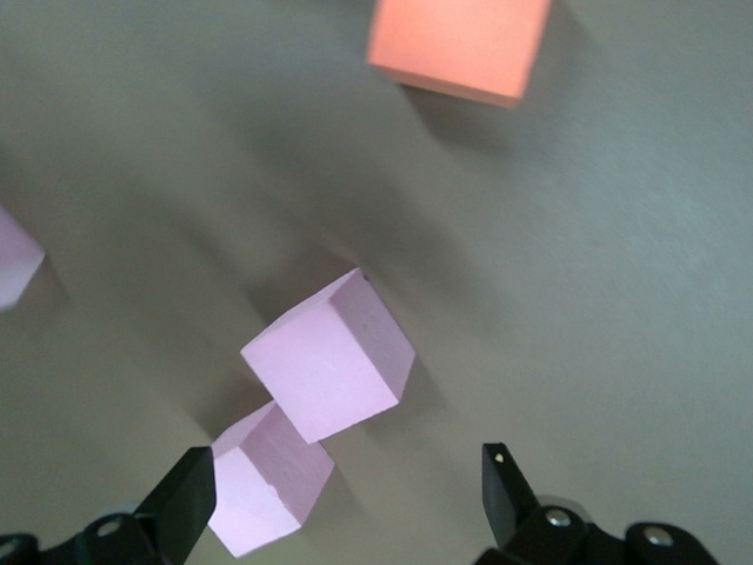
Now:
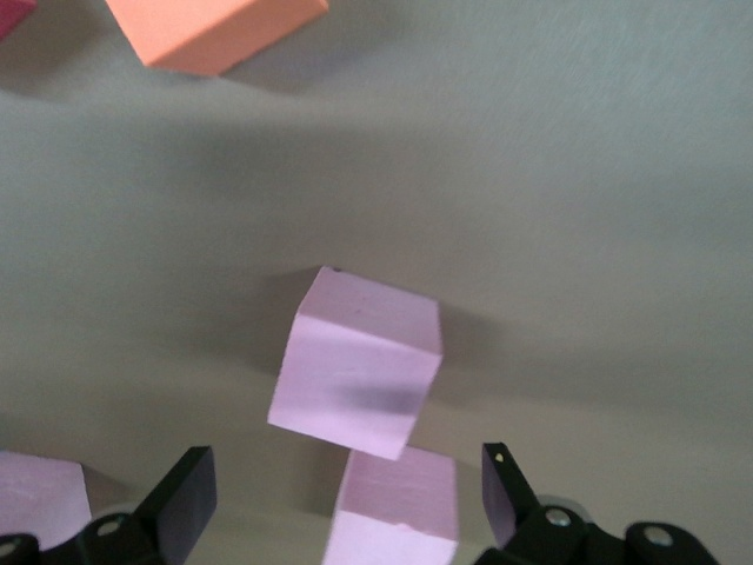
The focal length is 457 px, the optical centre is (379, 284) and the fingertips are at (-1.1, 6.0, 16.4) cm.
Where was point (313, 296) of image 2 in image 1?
[342, 291]
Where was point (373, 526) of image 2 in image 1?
[252, 474]
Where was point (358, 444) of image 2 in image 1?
[292, 413]
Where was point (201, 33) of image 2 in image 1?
[425, 76]
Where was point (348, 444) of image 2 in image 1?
[284, 408]
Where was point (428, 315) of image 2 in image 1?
[405, 361]
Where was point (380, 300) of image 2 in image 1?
[382, 326]
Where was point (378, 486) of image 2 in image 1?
[272, 447]
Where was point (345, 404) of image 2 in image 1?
[306, 382]
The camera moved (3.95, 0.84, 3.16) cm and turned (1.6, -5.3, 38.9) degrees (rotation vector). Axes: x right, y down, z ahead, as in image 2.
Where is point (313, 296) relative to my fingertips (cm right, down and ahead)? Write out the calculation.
In image 1: (342, 291)
Lens distortion: small
With the camera's turn undone = (342, 291) rotated by (-1.6, 5.3, -38.9) degrees = (398, 311)
Shift in x = 398 - 313 = 85 px
Pixels from centre = 398 - 379 = 19 px
Depth = (focal length * move right - pixels from centre * move ahead) / shift = (457 * 3.95 - 19 * 3.16) / 85 = (1805.15 - 60.04) / 85 = 1745.11 / 85 = 20.5 cm
Right of the camera = (x - centre x) * depth / focal length = (313 - 379) * 20.5 / 457 = -3.0 cm
Down from the camera = (y - centre y) * depth / focal length = (296 - 284) * 20.5 / 457 = 0.5 cm
Offset = (right, down, depth) - fingertips = (-3.0, 0.5, 20.5) - (-1.1, 6.0, 16.4) = (-1.9, -5.5, 4.1) cm
Between the fingers? no
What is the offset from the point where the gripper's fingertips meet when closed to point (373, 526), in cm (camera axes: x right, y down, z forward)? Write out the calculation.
In image 1: (252, 474)
Lens distortion: small
With the camera's turn undone = (252, 474) rotated by (-1.6, 5.3, -38.9) degrees = (443, 511)
Shift in x = 443 - 373 = 70 px
Pixels from centre = 443 - 379 = 64 px
Depth = (focal length * move right - pixels from centre * move ahead) / shift = (457 * 3.95 - 64 * 3.16) / 70 = (1805.15 - 202.24) / 70 = 1602.91 / 70 = 22.9 cm
Right of the camera = (x - centre x) * depth / focal length = (373 - 379) * 22.9 / 457 = -0.3 cm
Down from the camera = (y - centre y) * depth / focal length = (526 - 284) * 22.9 / 457 = 12.1 cm
Offset = (right, down, depth) - fingertips = (-0.3, 12.1, 22.9) - (-1.1, 6.0, 16.4) = (0.8, 6.1, 6.5) cm
Between the fingers? no
